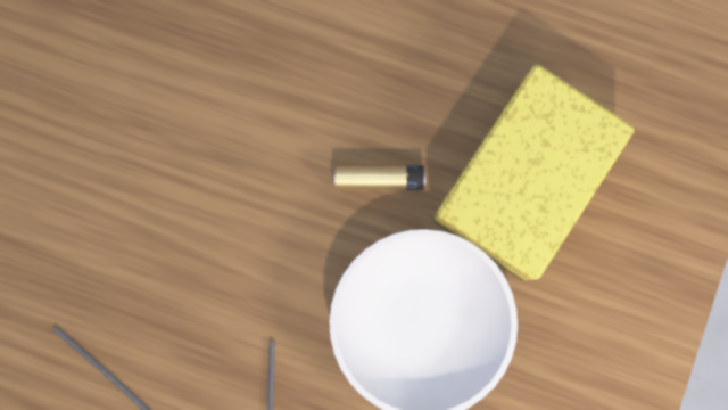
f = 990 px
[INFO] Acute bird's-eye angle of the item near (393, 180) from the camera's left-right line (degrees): 0
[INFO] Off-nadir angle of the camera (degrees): 5
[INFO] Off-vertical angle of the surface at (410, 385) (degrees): 52
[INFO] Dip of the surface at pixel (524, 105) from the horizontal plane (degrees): 0
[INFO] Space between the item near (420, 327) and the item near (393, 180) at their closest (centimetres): 2.8
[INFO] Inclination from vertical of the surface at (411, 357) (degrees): 90
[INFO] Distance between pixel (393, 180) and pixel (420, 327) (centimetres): 8.4
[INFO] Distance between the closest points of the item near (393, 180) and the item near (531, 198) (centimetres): 1.3
